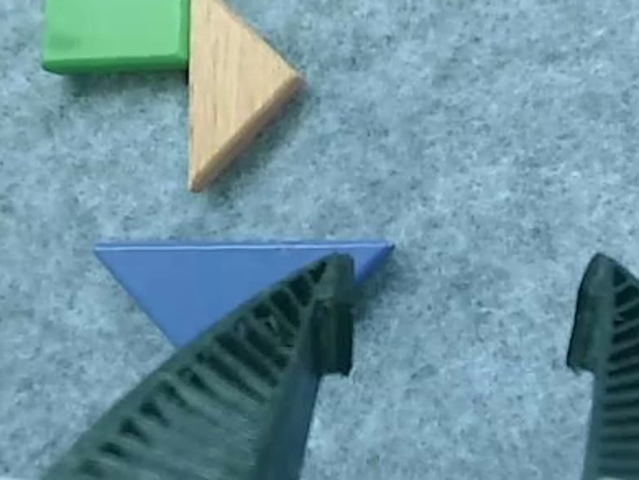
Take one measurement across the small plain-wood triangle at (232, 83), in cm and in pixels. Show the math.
True span ~ 2.5 cm
Endpoints: (189, 83), (303, 83)
Span in the image = 303 - 189 = 114 px
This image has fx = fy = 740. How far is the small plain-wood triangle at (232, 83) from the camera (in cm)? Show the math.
Distance = focal length * true span / span in the image = 740 * 2.5 / 114 = 16.2 cm
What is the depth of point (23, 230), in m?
0.174
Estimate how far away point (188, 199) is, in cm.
16.9
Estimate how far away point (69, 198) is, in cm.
17.4
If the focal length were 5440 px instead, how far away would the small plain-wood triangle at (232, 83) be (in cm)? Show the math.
Distance = focal length * true span / span in the image = 5440 * 2.5 / 114 = 119.3 cm
